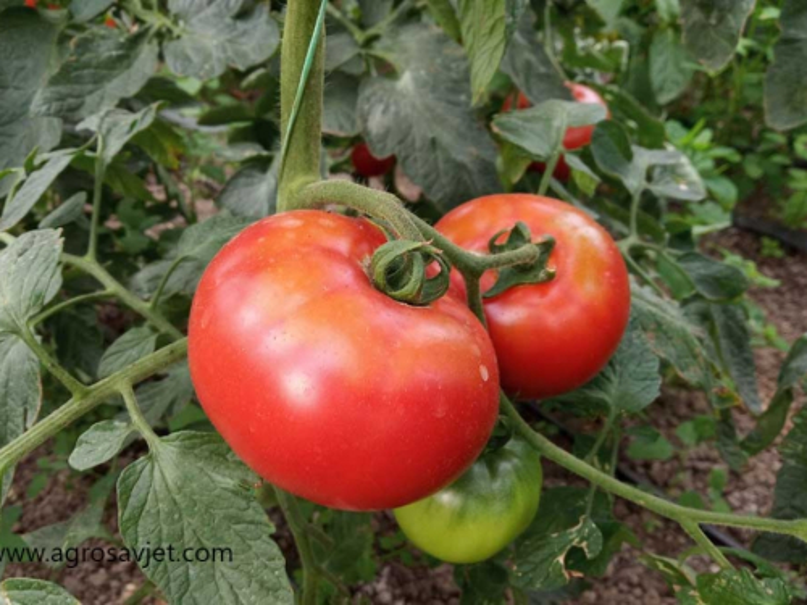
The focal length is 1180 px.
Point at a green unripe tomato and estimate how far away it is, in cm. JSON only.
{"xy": [478, 507], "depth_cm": 41.6}
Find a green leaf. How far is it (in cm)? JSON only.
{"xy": [430, 118], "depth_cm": 50.4}
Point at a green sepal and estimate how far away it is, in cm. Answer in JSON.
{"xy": [409, 271], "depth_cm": 34.2}
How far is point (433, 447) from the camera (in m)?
0.335
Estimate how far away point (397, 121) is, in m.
0.501
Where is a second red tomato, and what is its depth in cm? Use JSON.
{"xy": [554, 307], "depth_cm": 40.2}
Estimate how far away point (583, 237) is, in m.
0.412
